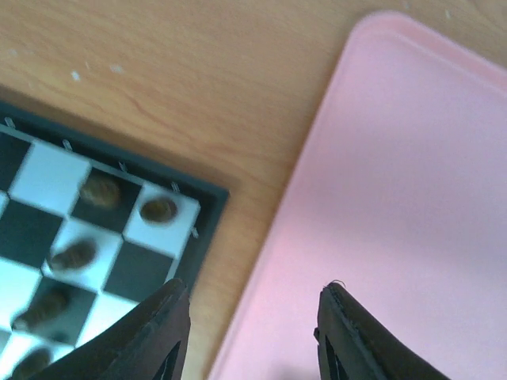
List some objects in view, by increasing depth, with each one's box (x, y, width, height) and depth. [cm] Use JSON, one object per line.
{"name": "brown chess piece", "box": [139, 196, 38, 27], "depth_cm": 14.6}
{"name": "brown chess piece", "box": [79, 175, 41, 34], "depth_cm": 14.9}
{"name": "brown chess piece", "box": [11, 289, 58, 43], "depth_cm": 15.2}
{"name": "brown chess piece", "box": [48, 240, 49, 32], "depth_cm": 15.3}
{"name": "brown chess piece", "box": [10, 348, 41, 32], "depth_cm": 15.5}
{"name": "black and white chessboard", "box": [0, 103, 227, 275], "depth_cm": 16.7}
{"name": "pink plastic tray", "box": [209, 12, 298, 368], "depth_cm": 21.5}

